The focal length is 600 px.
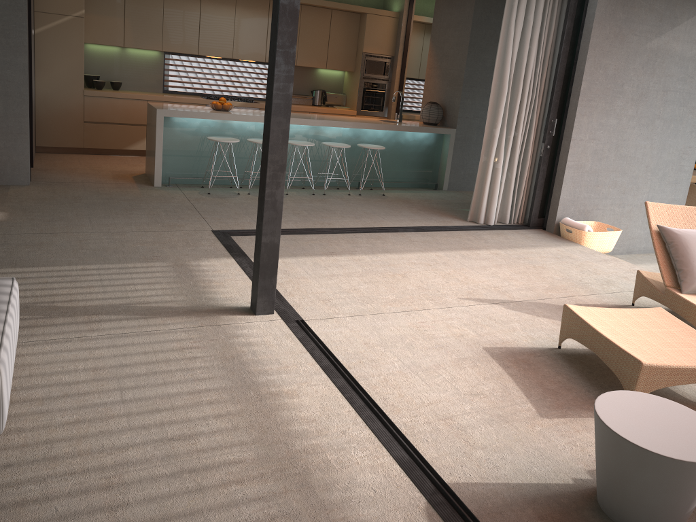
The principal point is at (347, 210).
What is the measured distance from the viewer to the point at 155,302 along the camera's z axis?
382 centimetres

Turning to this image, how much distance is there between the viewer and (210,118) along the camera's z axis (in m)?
7.07

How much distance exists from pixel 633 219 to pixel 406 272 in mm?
3949

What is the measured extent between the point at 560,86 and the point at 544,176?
3.33 ft

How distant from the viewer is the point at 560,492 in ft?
8.05

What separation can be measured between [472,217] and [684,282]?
2857 mm

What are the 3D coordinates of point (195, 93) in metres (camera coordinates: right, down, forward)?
(-2.45, -1.88, 9.63)

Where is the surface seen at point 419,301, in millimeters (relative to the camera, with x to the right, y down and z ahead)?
(522, 662, 4376)

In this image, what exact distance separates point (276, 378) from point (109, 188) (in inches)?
174

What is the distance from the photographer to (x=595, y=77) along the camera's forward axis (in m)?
6.59

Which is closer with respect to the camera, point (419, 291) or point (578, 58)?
point (419, 291)

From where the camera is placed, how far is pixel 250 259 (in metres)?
4.82

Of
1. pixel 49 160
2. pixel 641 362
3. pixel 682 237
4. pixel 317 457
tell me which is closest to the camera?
pixel 317 457

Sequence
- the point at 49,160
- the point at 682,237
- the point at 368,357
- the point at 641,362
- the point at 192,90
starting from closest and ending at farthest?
1. the point at 641,362
2. the point at 368,357
3. the point at 682,237
4. the point at 49,160
5. the point at 192,90

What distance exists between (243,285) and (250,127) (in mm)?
3613

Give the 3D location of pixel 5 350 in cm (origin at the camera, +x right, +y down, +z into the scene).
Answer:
(-132, 54, 231)

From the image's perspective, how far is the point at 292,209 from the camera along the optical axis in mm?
6652

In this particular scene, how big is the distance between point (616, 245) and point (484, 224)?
183 centimetres

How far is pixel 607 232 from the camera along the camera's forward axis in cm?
664

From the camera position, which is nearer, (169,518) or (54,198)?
(169,518)

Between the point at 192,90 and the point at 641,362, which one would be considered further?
the point at 192,90

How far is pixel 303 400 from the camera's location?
288cm

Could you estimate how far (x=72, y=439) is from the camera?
7.94ft
